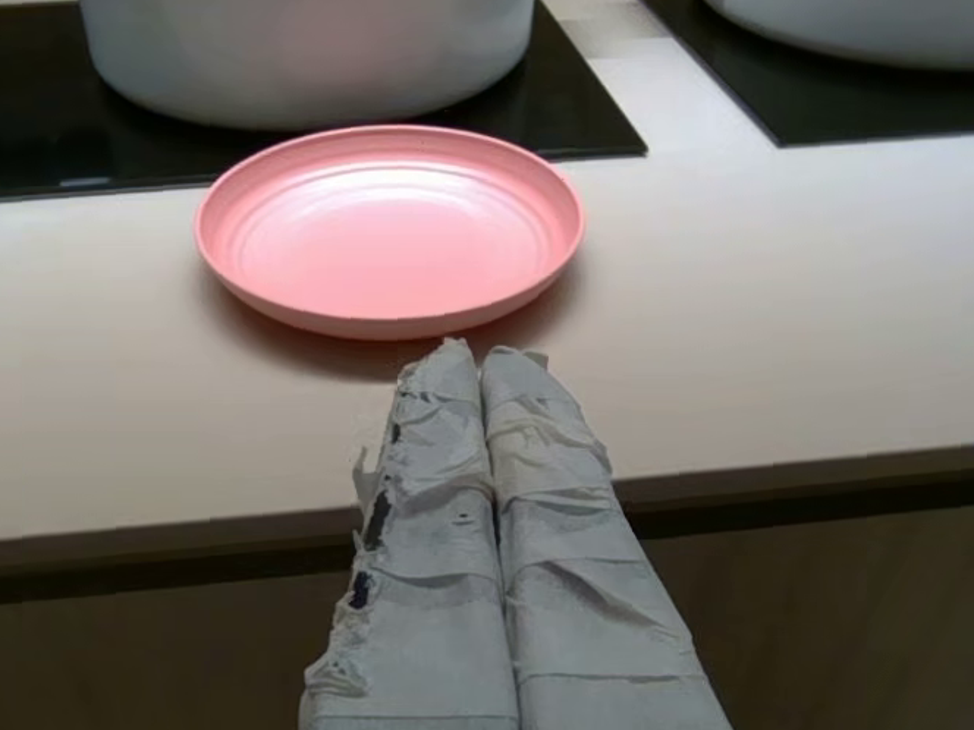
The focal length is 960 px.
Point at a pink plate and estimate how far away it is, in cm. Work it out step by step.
Location: (387, 230)
Endpoints: (197, 232), (581, 232)
Apparent size = 581 - 197 = 384 px
Actual size ~ 19.1 cm
Distance from the camera = focal length * actual size / apparent size = 960 * 19.1 / 384 = 47.8 cm
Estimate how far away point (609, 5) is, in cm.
77.6
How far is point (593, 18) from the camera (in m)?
0.756
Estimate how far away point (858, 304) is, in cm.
46.3
